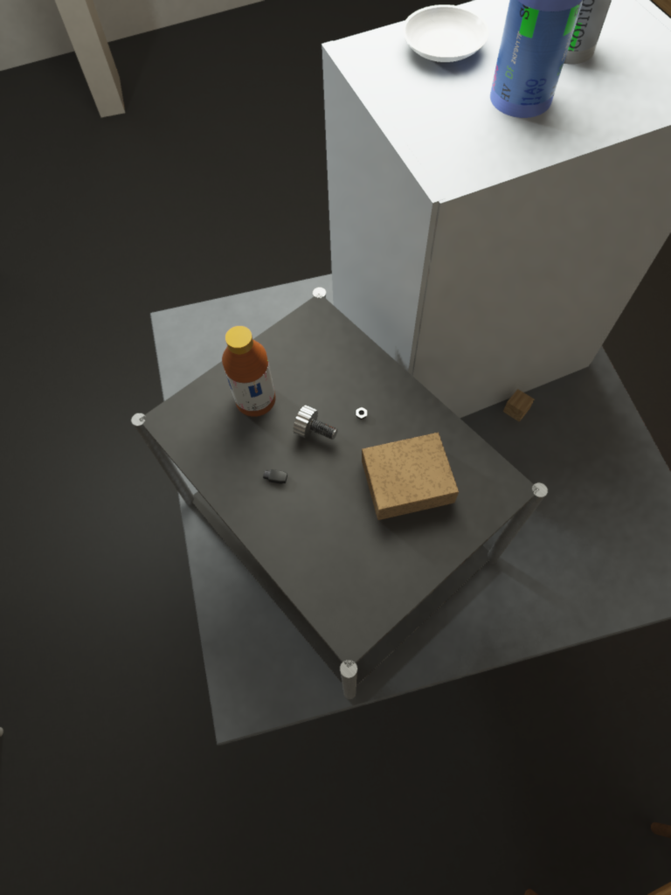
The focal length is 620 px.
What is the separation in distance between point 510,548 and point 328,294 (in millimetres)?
617

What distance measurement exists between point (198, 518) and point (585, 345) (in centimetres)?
73.9

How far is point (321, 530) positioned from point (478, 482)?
0.201m

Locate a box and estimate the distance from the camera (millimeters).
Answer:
(409, 475), 733 millimeters

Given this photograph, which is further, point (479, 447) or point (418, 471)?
point (479, 447)

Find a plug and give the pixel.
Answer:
(275, 476)

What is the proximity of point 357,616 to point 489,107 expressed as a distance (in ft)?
1.941

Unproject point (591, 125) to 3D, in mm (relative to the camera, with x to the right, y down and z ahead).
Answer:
(281, -353, 684)

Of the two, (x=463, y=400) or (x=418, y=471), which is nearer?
(x=418, y=471)

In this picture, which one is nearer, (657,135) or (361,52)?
(657,135)

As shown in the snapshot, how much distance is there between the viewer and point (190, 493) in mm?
1046

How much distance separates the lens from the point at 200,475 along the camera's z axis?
779 mm

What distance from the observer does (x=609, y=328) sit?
3.522 feet

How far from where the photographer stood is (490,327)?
0.900m

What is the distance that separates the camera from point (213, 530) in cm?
105.7

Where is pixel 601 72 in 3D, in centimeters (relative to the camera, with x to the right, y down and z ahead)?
(30.9, -43.6, 72.4)

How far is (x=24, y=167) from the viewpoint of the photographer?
2819mm

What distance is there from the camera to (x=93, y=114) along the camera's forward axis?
9.737ft

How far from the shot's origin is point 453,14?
0.755 meters
